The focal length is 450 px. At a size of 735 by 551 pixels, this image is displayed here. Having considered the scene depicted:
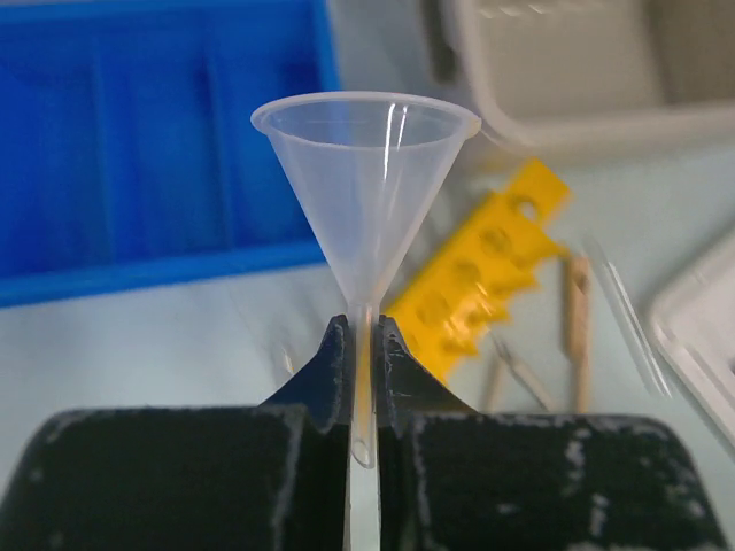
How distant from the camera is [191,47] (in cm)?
34.5

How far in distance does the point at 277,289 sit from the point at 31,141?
237 mm

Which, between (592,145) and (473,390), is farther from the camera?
(473,390)

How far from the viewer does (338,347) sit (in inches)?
4.85

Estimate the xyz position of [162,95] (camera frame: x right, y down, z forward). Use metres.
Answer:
(-0.178, -0.156, 0.378)

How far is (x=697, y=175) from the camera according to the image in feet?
1.414

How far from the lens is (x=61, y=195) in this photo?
372 mm

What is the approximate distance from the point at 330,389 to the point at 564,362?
34.7 cm

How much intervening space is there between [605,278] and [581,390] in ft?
0.348

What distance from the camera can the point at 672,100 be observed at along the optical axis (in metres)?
0.435

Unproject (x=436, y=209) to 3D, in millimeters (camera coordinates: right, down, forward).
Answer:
(59, -63, 404)

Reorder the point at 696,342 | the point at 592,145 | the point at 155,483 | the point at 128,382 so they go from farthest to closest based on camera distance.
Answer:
the point at 696,342 → the point at 128,382 → the point at 592,145 → the point at 155,483

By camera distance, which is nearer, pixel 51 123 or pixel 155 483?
pixel 155 483

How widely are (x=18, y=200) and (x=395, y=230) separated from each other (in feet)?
1.171

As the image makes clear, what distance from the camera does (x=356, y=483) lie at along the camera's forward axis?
0.365 metres

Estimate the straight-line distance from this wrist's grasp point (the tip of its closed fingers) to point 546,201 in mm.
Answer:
222

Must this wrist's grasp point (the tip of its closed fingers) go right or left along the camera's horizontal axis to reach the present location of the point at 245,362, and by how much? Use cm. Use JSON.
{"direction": "left", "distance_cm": 10.2}

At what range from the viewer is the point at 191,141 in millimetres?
384

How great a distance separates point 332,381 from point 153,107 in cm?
37.1

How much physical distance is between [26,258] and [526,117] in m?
0.447

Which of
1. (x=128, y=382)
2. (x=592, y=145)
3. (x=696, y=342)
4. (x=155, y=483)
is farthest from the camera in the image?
(x=696, y=342)

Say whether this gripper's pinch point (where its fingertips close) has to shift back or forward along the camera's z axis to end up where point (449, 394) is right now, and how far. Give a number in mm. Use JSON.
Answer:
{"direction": "back", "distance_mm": 53}

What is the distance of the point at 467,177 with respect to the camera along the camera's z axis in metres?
0.406

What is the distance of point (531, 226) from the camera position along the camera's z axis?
0.316 meters

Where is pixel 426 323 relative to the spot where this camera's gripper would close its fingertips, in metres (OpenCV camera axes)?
(0.039, 0.012, 0.150)

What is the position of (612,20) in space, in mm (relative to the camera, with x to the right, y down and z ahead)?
(240, -258, 442)

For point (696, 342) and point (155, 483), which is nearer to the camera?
point (155, 483)
